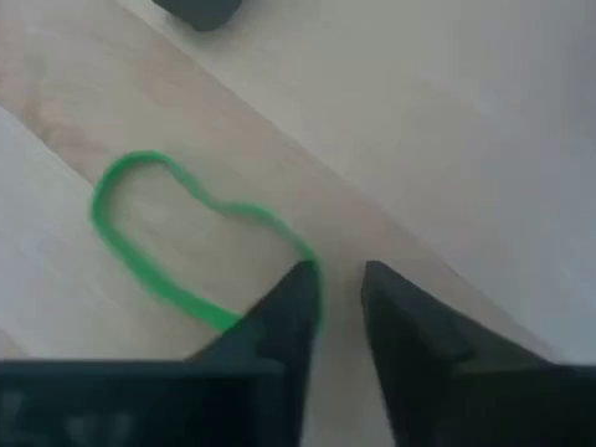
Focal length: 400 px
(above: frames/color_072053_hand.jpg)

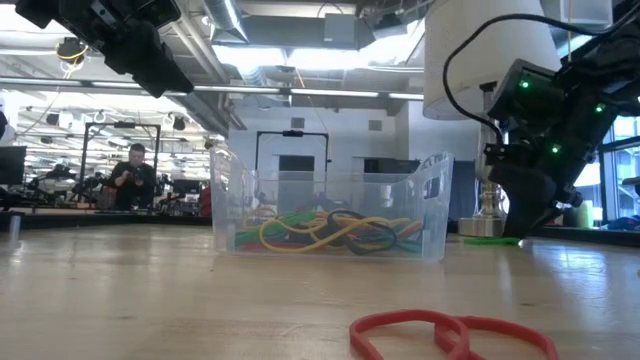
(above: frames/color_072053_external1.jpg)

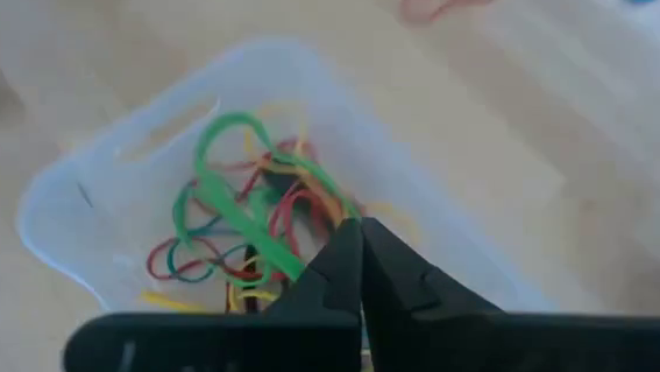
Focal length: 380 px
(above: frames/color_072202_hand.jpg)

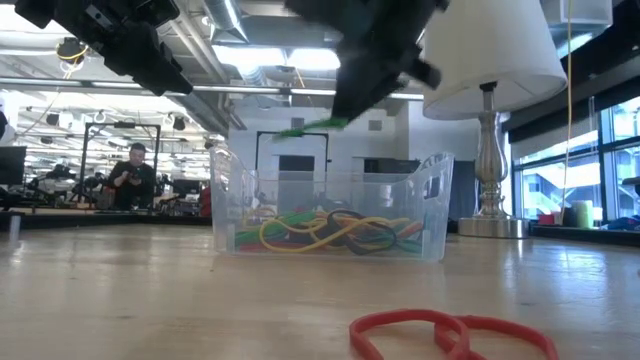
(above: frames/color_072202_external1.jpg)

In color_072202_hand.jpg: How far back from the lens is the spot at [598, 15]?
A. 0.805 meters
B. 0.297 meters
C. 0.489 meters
B
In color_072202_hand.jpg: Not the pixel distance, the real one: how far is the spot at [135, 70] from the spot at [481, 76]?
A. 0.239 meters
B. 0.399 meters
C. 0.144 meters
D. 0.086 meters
A
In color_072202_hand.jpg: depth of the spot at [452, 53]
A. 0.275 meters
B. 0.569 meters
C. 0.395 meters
A
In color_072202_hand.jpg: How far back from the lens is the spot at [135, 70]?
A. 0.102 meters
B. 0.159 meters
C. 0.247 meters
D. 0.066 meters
C
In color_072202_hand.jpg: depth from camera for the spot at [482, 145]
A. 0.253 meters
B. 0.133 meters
A
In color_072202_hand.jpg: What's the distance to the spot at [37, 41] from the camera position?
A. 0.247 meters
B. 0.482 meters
A
